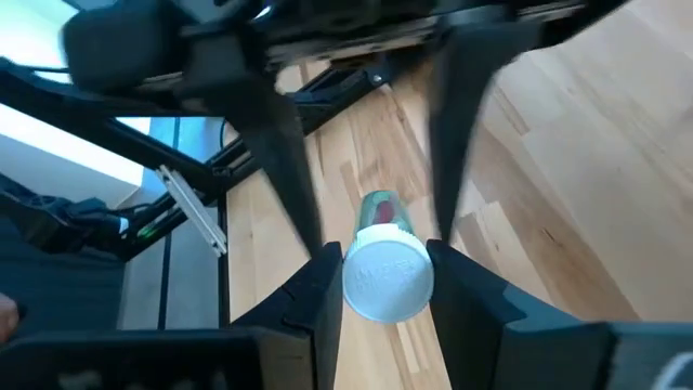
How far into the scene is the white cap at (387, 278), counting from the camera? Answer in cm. 10
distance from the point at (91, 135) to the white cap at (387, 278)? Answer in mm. 472
